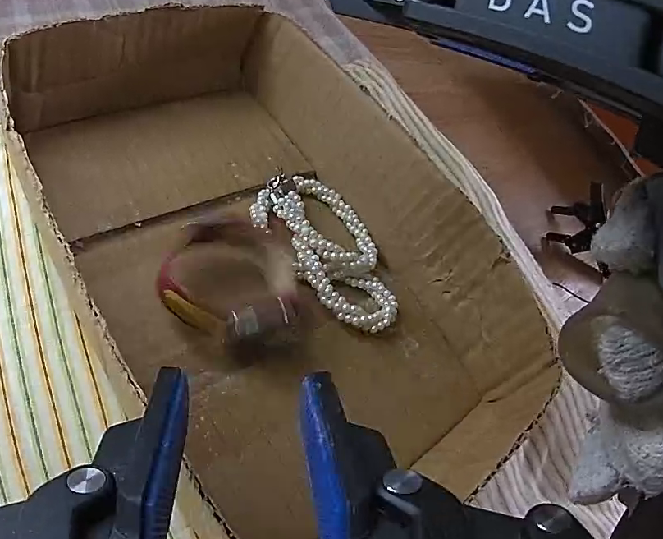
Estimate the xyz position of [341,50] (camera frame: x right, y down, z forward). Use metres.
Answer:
(0.014, -0.184, 0.402)

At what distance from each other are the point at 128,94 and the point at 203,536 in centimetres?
22.7

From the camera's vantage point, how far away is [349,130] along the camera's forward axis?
10.72 inches

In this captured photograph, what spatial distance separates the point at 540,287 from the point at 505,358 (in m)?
0.12

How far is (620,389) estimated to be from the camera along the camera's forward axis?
90 mm

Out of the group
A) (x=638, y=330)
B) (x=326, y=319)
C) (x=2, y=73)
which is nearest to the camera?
(x=638, y=330)

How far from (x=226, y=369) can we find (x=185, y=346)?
0.066 feet

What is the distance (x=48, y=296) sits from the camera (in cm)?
19.0

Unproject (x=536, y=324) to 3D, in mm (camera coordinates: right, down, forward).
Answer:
(97, 25, 224)

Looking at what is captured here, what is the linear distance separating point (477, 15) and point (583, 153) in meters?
1.53

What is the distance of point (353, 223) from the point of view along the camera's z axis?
277mm

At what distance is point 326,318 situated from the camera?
0.24 meters

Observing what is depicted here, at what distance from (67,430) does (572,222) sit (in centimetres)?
115.0

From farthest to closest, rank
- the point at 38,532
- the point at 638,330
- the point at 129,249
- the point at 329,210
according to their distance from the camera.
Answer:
the point at 329,210 → the point at 129,249 → the point at 638,330 → the point at 38,532

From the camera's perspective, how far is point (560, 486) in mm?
259

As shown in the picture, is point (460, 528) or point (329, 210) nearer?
point (460, 528)

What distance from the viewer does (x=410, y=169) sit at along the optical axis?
0.838ft

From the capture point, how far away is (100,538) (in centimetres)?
6.4

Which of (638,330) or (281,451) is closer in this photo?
(638,330)

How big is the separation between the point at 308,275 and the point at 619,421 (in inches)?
6.33

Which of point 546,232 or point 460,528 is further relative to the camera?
point 546,232

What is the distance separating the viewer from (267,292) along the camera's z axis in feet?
0.72

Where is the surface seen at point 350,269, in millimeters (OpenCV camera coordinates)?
(10, 0, 250)
